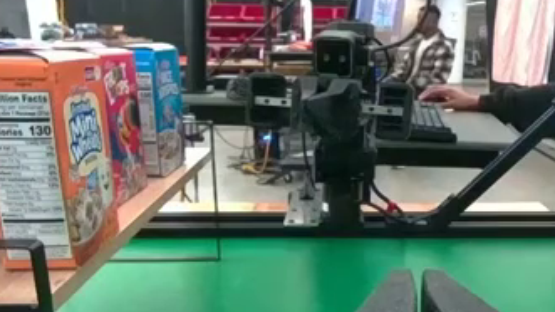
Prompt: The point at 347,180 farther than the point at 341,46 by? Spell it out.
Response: Fifteen centimetres

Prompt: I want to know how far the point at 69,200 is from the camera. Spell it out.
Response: Thirty-three centimetres

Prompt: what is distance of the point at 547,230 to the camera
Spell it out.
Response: Seventy-five centimetres

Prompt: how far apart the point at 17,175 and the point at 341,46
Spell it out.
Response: Thirty-eight centimetres

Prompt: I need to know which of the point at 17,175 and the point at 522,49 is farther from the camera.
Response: The point at 522,49

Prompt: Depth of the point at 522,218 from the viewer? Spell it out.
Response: Seventy-eight centimetres

